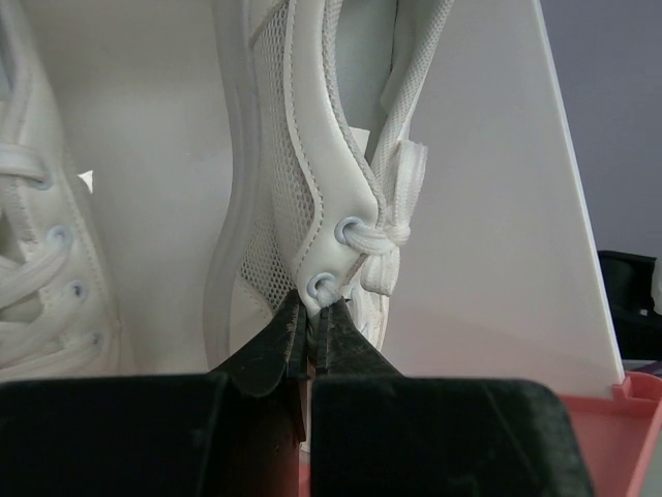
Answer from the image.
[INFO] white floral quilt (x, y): No white floral quilt in view
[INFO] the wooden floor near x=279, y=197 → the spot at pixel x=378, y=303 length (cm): Not in view
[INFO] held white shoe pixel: x=310, y=176
